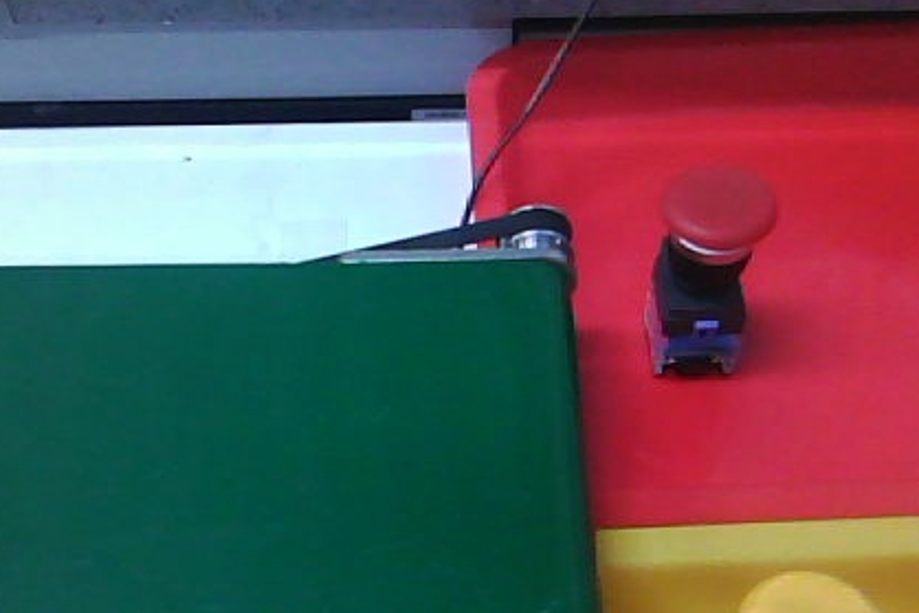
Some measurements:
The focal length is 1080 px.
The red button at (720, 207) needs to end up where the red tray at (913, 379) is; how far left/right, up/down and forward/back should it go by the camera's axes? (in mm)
86 to the right; 54 down; 46 forward

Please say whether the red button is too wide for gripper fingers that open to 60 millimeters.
No

